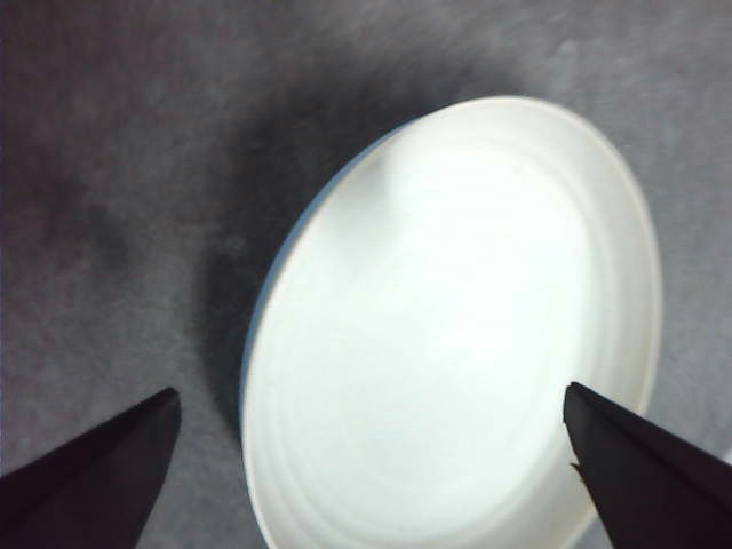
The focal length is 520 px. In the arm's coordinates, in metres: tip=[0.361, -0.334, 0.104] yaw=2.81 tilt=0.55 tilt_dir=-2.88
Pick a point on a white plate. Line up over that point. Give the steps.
White plate: pixel (469, 271)
Spot straight below the gripper: (292, 348)
Error right in the picture ~ 0.080 m
Error up in the picture ~ 0.025 m
Picture right, in the arm's axes = (cos(yaw), sin(yaw)) = (cos(2.81), sin(2.81)) = (-0.946, 0.326)
Picture up, in the arm's axes = (-sin(yaw), cos(yaw)) = (-0.326, -0.946)
Move = error right * picture right + error up * picture up = 0.080 * (-0.946, 0.326) + 0.025 * (-0.326, -0.946) = (-0.084, 0.002) m
Goal = tip + move = (0.361, -0.334) + (-0.084, 0.002) = (0.277, -0.332) m
Distance to move = sqrt((-0.084)**2 + 0.002**2) = 0.084 m
Lined up before the move (within 0.02 m)? 0.084 >= 0.02, so no
